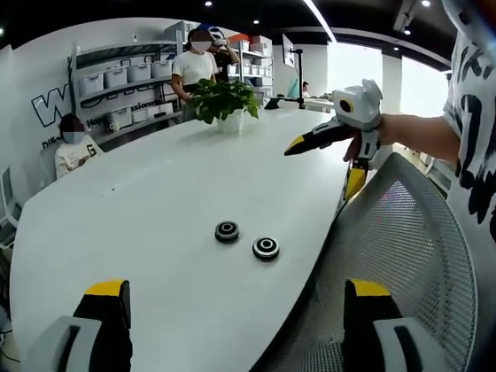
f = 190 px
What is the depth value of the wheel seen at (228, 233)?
The camera is 31.9 centimetres from the wheel seen at (228, 233).
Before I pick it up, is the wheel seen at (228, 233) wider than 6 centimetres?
No.
